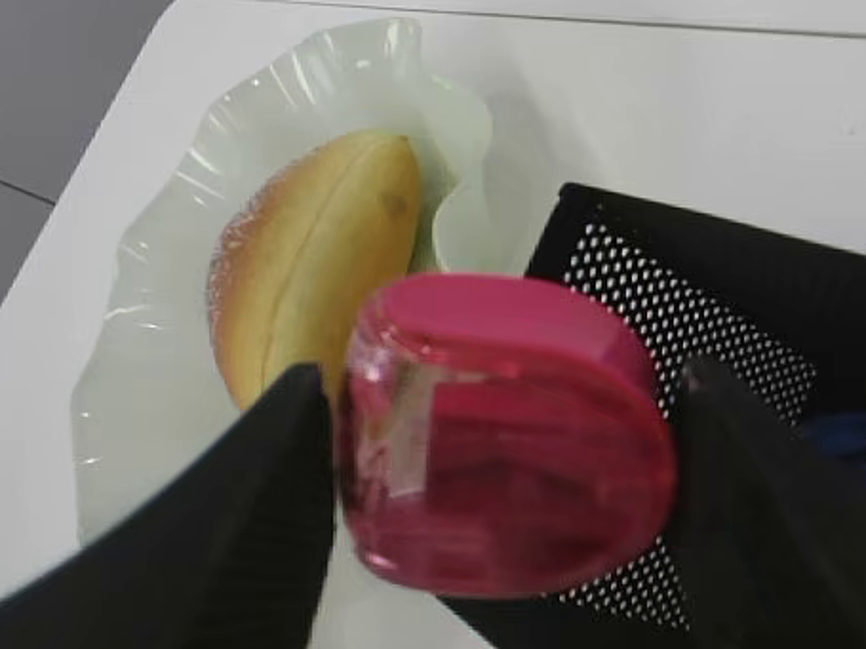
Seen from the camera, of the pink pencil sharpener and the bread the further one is the bread.
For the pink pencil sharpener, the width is 3.9 cm.
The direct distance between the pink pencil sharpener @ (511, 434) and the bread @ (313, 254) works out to 23.0 cm.
